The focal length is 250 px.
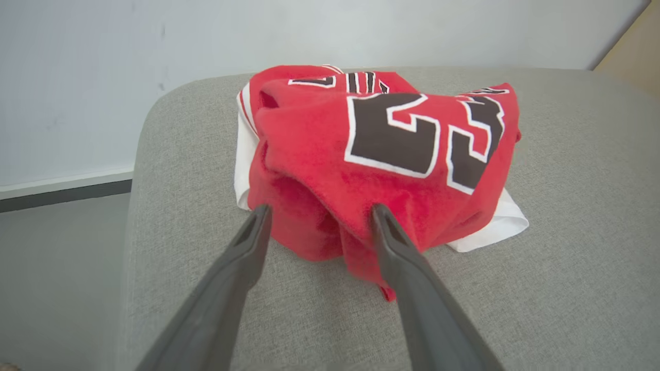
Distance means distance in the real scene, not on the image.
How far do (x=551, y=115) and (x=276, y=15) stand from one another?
1.419ft

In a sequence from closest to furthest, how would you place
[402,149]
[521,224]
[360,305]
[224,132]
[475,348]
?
[475,348], [402,149], [360,305], [521,224], [224,132]

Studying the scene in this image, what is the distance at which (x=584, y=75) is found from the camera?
40.5cm

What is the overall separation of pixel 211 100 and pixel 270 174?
8.48 inches

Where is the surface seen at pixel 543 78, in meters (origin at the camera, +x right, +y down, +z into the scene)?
(0.326, -0.194, 0.374)

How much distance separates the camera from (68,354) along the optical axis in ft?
1.300

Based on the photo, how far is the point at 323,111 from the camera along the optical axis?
106 mm

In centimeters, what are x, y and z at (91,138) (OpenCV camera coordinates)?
(-47.2, -13.0, 47.3)

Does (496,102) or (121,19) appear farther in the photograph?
(121,19)

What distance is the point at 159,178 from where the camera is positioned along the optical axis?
22.2cm

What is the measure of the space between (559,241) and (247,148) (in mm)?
257

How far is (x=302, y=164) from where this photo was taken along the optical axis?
102mm

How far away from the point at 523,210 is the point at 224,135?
0.911ft

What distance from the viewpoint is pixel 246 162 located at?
0.183m

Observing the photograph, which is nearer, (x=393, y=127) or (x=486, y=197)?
(x=393, y=127)

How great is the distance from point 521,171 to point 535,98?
0.555 ft

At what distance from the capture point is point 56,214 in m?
0.534

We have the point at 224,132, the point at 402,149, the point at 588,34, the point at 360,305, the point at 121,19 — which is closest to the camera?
the point at 402,149

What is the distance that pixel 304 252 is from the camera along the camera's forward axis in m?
0.154

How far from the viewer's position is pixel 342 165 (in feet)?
0.337

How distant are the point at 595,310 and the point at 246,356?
9.31 inches

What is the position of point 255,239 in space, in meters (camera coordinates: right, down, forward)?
(-0.026, 0.012, 0.087)

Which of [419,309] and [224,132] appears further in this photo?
[224,132]
